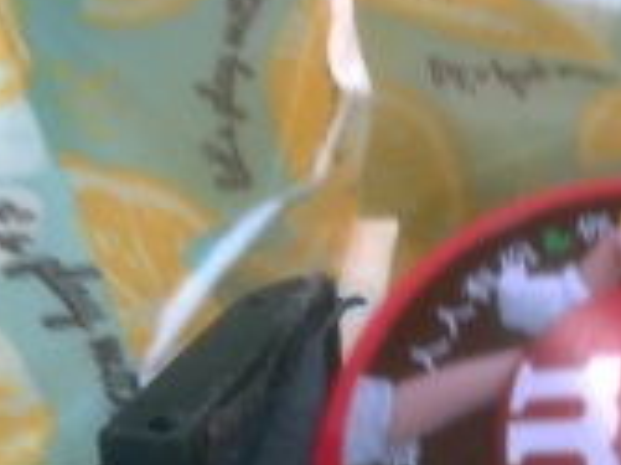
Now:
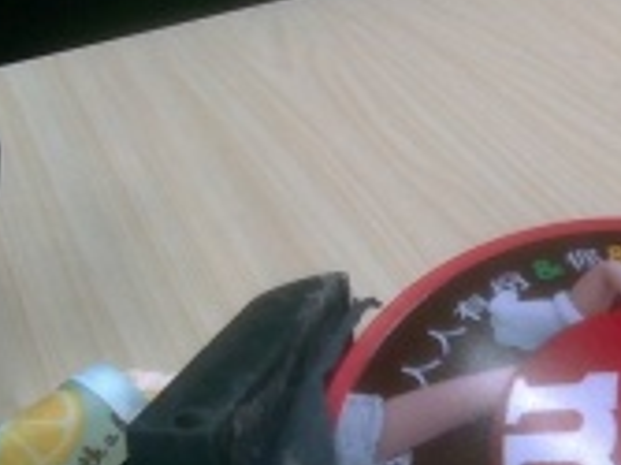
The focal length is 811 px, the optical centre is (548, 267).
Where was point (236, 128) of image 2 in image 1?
out of view
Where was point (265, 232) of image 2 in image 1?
out of view
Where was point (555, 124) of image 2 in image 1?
out of view
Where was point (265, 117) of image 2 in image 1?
out of view
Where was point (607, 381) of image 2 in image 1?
moved
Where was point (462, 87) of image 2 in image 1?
out of view
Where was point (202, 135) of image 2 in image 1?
out of view
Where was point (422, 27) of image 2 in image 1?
out of view
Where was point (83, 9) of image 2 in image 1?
out of view
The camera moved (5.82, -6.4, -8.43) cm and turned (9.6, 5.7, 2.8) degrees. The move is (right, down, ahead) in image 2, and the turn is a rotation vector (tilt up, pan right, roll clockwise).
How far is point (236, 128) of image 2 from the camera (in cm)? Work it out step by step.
Same point in image 1: out of view, so can't triangulate
Depth ≈ 40.6 cm
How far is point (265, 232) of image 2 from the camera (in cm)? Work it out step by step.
Same point in image 1: out of view, so can't triangulate
Depth ≈ 35.4 cm
